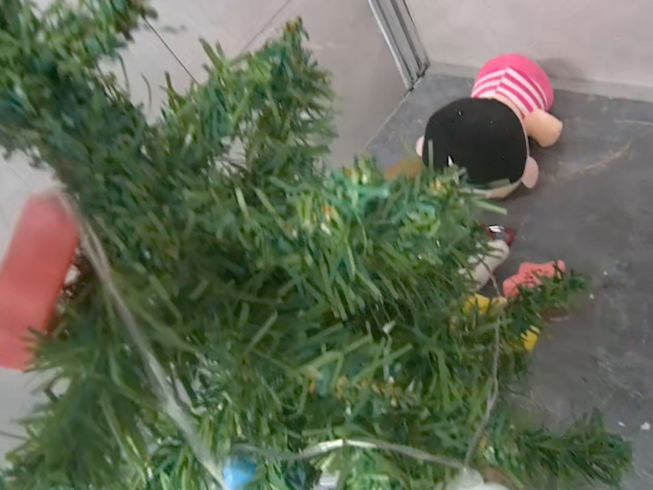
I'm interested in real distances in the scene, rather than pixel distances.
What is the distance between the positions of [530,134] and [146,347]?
18.52 inches

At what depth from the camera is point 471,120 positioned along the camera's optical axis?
0.471 meters

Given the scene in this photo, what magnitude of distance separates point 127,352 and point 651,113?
52.1 centimetres

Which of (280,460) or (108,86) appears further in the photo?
(280,460)

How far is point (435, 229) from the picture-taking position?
17.1 cm

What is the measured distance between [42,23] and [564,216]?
1.426ft

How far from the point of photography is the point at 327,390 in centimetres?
16.4

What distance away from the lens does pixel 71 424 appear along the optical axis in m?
0.152

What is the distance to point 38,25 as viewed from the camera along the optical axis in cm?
14.7

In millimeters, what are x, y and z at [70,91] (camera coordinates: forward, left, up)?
(150, 67, 37)

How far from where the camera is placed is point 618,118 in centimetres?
48.4

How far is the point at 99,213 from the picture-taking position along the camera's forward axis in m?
0.158

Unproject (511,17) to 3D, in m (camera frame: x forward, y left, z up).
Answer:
(0.591, -0.227, 0.255)

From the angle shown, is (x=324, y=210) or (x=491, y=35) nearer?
(x=324, y=210)

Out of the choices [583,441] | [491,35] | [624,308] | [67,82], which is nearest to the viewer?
[67,82]

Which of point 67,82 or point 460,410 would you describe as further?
point 460,410

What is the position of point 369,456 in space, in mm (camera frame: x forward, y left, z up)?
(175, -16, -74)

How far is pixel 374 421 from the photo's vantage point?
179 millimetres

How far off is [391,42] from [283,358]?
683mm

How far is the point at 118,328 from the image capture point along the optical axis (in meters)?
0.157

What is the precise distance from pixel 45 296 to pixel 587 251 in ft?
1.355

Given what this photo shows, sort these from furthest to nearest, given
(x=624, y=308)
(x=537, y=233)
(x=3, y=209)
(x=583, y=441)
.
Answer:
(x=3, y=209)
(x=537, y=233)
(x=624, y=308)
(x=583, y=441)

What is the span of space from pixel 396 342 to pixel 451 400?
0.101ft
